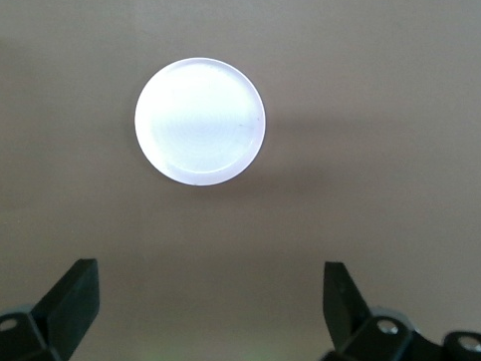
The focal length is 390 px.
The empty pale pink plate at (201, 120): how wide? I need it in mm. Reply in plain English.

Around 186 mm across.

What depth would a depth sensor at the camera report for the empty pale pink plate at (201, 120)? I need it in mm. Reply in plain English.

That's 562 mm.

